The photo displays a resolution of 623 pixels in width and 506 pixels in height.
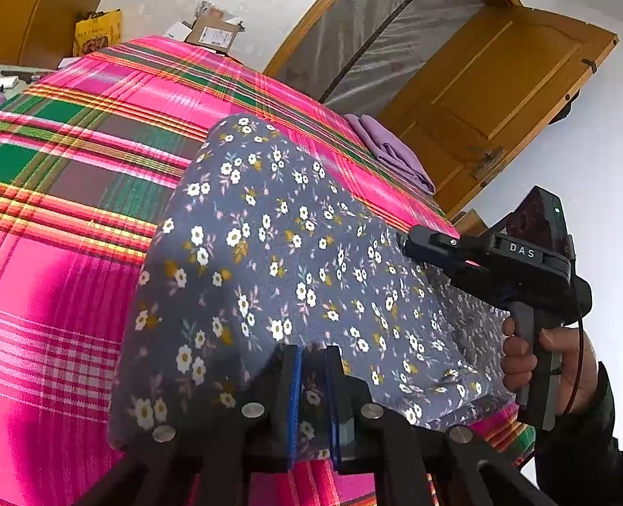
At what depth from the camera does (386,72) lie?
60.91 inches

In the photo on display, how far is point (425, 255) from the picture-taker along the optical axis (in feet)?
0.77

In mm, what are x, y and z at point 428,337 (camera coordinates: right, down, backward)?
(81, 57, -181)

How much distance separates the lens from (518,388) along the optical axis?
0.18 meters

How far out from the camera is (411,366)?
15.4cm

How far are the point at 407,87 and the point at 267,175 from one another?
1885mm

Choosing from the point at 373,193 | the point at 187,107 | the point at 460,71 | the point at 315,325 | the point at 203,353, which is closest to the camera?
the point at 203,353

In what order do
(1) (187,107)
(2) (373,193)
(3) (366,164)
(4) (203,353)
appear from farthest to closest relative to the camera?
1. (3) (366,164)
2. (2) (373,193)
3. (1) (187,107)
4. (4) (203,353)

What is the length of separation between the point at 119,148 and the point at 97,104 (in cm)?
7.5

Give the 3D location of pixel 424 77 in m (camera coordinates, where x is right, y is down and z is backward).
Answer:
(0.700, -1.115, -1.471)

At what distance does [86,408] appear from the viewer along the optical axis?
6.7 centimetres

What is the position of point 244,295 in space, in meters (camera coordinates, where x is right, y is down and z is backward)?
(-0.029, 0.018, -0.120)

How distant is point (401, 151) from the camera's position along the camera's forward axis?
25.07 inches

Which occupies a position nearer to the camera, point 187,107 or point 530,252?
point 530,252

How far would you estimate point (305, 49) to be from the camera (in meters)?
1.36

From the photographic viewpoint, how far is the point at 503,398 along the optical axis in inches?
8.74

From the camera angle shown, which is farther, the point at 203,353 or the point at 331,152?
the point at 331,152

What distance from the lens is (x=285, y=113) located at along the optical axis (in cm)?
41.4

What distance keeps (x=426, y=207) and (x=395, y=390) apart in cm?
49.4

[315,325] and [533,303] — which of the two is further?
[533,303]

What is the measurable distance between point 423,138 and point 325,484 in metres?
1.52

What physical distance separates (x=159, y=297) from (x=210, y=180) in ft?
0.22

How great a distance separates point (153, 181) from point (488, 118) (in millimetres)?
1318
